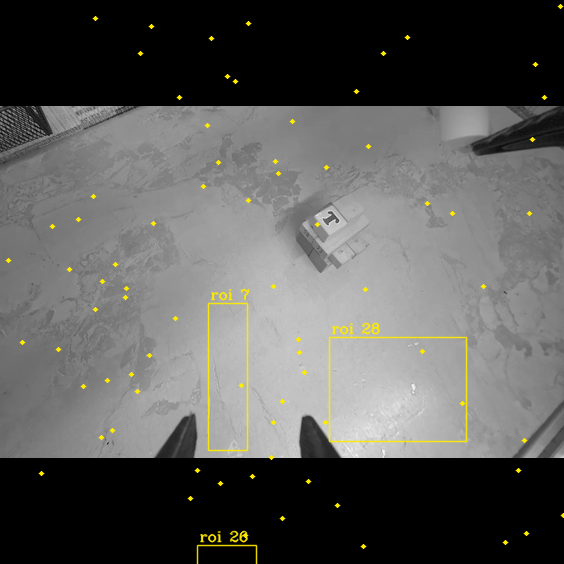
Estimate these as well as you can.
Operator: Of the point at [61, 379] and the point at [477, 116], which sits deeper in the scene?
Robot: point at [61, 379]
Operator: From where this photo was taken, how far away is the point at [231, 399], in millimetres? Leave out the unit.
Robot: 281
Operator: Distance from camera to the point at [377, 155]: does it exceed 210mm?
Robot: yes
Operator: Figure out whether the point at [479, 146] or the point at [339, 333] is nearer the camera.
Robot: point at [479, 146]
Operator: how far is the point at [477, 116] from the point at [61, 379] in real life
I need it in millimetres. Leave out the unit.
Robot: 440
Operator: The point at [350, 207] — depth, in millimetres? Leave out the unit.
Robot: 294
